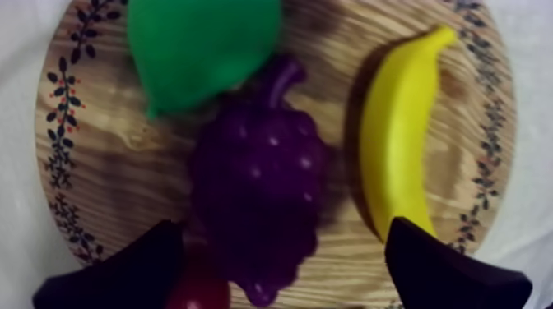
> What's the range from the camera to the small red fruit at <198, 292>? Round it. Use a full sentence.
From the lens, the small red fruit at <198, 292> is about 16cm away.
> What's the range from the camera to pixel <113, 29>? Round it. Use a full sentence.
From the lens, pixel <113, 29> is about 15cm away.
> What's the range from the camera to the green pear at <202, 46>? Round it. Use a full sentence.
From the lens, the green pear at <202, 46> is about 11cm away.
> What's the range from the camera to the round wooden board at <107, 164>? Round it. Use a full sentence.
From the lens, the round wooden board at <107, 164> is about 17cm away.
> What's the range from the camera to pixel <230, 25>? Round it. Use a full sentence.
From the lens, pixel <230, 25> is about 11cm away.
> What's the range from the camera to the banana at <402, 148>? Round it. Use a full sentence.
From the lens, the banana at <402, 148> is about 15cm away.
